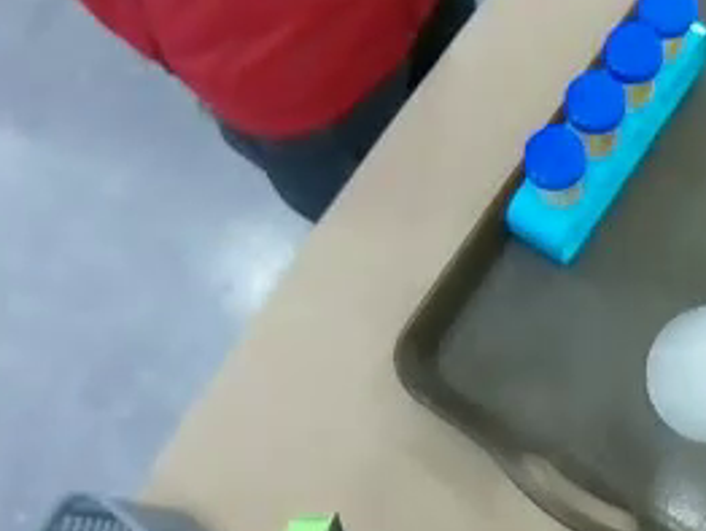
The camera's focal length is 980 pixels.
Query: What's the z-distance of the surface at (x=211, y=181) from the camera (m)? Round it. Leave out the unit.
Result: 1.7
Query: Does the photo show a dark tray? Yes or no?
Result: Yes
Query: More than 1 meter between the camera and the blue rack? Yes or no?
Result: No
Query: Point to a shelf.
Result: Not found
